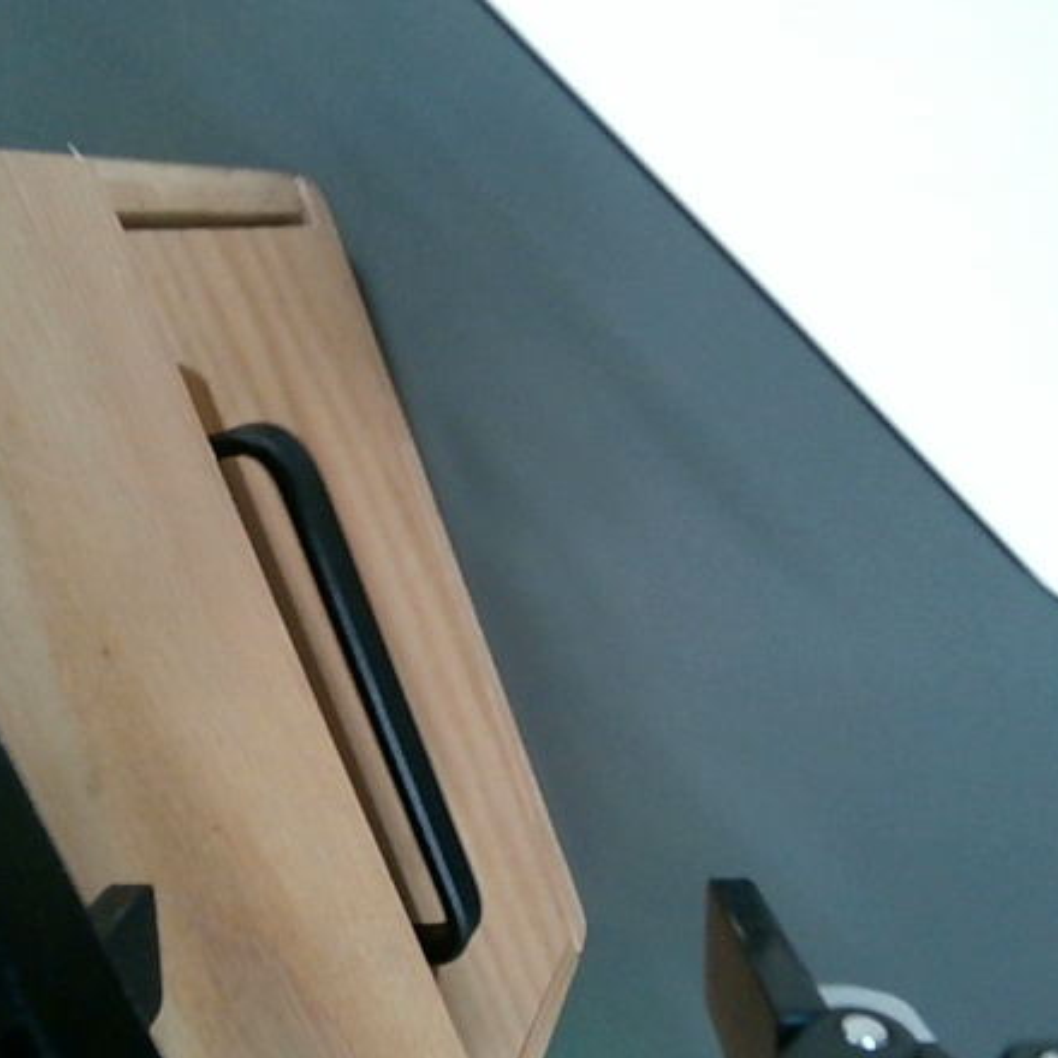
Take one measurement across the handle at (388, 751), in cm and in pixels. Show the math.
Real size ≈ 16.0 cm
Edges: (251, 425), (468, 941)
Size in the image = √((468 - 251)² + (941 - 425)²) = 560 px
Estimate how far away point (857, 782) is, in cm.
35.0
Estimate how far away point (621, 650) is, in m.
0.367
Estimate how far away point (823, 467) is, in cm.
31.5
